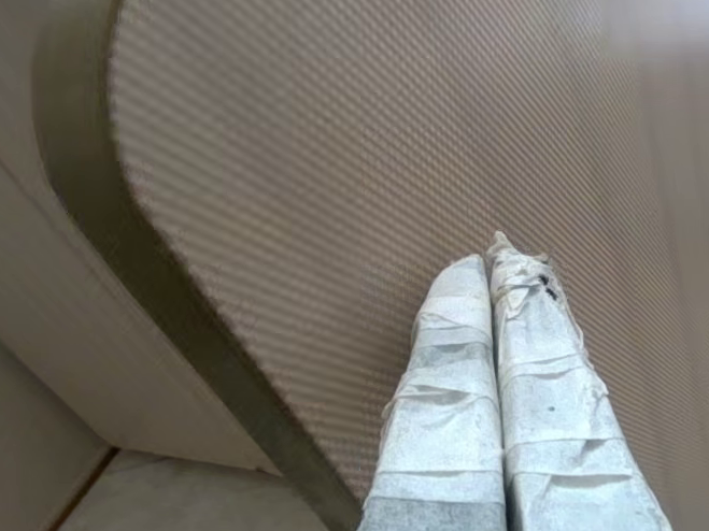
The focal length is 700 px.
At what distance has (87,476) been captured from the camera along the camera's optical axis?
1.48m

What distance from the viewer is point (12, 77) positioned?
76.5 centimetres

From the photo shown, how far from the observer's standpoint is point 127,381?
1.19 m

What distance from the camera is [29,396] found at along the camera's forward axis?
1396 mm

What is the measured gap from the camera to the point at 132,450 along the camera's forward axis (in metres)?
1.51

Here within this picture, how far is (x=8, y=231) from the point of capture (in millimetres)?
1000

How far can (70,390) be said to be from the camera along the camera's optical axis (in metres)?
1.34

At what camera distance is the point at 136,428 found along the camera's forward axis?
1.34 metres

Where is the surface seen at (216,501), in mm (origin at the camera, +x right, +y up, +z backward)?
(-253, -439, -1293)

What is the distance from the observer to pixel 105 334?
1.10 metres

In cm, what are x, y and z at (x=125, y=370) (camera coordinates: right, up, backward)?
(-37.0, -17.3, -116.7)
